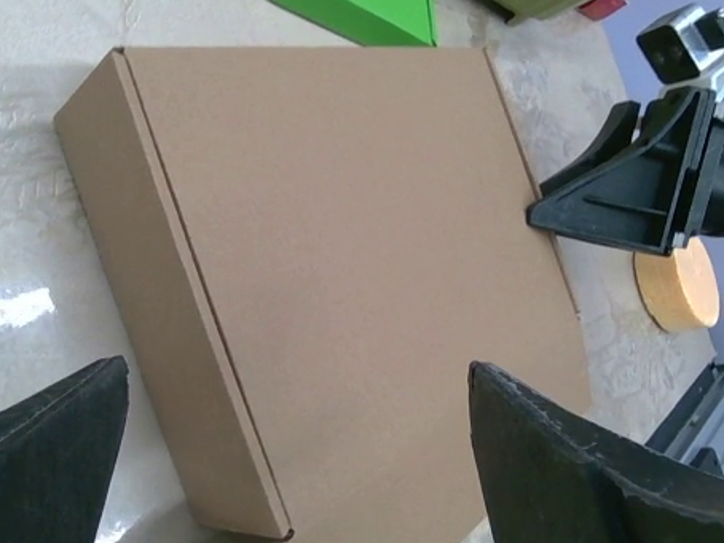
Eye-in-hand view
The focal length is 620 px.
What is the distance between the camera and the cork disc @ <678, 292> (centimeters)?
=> Approximately 60.7 cm.
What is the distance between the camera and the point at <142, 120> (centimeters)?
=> Approximately 21.3 cm.
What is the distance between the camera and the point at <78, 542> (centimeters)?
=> Approximately 11.5 cm.
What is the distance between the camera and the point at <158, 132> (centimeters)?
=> Approximately 21.5 cm.
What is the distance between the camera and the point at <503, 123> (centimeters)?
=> Approximately 38.9 cm.
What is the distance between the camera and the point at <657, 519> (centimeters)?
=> Approximately 6.6 cm.
